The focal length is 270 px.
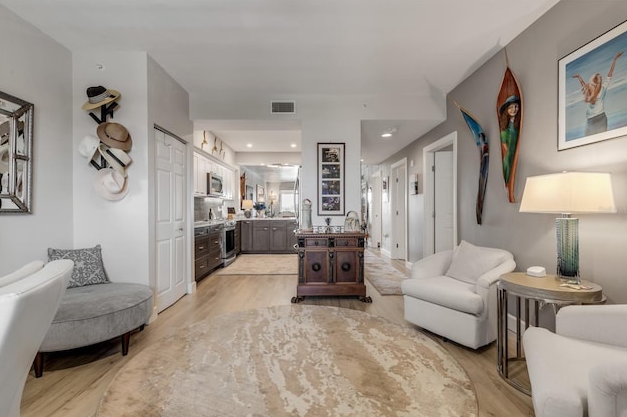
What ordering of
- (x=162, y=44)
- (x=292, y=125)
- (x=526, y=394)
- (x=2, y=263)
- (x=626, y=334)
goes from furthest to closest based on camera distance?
(x=292, y=125) → (x=162, y=44) → (x=2, y=263) → (x=526, y=394) → (x=626, y=334)

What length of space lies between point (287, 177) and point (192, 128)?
4.22 metres

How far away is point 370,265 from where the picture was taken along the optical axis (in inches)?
208

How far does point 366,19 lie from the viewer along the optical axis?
2276 millimetres

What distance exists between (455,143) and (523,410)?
290cm

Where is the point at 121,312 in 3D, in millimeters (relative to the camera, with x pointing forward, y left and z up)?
(1993, 1395, -757)

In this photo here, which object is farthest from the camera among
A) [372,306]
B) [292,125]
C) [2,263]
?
[292,125]

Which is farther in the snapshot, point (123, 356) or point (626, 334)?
point (123, 356)

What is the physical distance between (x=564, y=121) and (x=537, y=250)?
101cm

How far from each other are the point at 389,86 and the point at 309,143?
1253mm

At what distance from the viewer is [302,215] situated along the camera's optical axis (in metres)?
3.63

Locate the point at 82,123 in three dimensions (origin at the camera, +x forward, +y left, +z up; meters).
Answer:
(2.65, 2.22, 0.81)

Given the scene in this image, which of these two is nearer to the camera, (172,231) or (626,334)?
(626,334)

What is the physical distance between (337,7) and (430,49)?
113cm

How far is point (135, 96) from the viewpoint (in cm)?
270

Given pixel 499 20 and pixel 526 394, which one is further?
pixel 499 20

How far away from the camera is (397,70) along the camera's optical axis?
3131mm

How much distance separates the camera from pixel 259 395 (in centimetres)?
144

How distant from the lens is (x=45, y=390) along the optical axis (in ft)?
5.52

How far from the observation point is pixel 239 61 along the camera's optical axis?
2.92m

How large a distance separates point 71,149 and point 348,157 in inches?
119

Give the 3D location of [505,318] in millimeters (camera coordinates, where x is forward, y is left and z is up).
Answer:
(1769, -1242, -713)

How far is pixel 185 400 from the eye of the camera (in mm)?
1406
